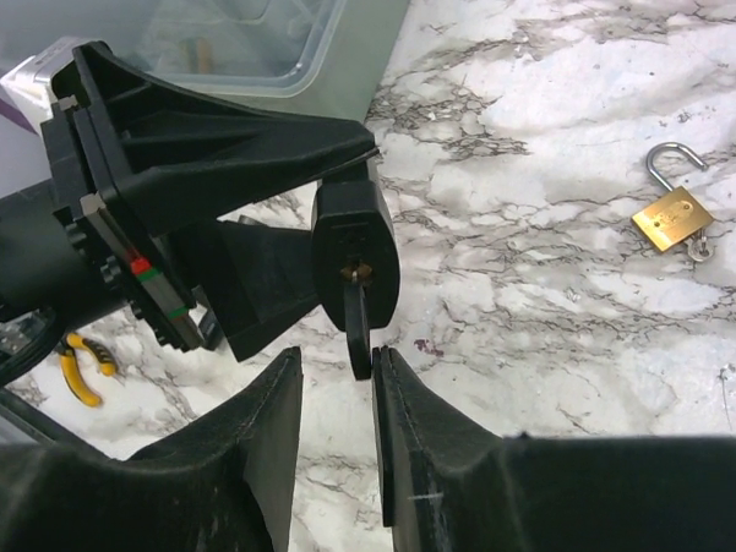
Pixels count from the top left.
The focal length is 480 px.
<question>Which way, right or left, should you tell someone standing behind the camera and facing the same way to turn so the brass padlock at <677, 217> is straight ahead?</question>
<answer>right</answer>
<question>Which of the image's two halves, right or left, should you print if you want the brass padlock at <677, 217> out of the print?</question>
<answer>left</answer>
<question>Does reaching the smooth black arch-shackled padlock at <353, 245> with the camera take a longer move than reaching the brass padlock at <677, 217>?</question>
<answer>no</answer>
